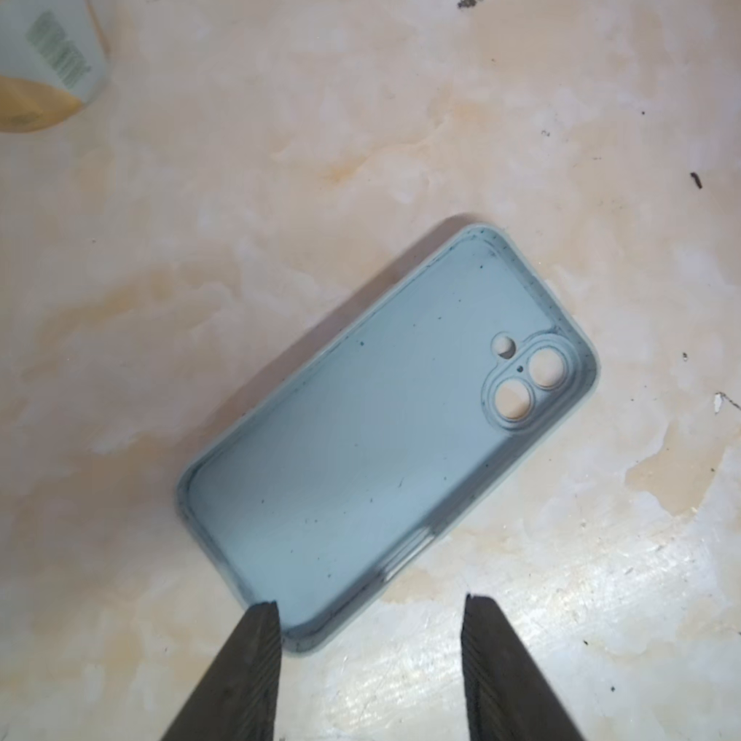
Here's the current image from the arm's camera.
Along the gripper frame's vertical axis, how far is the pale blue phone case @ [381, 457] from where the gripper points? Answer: 1 inch down.
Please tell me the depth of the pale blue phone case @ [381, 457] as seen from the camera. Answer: Roughly 7 inches.
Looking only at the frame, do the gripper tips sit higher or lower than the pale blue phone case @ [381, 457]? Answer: In the frame, the gripper tips appear lower than the pale blue phone case @ [381, 457].
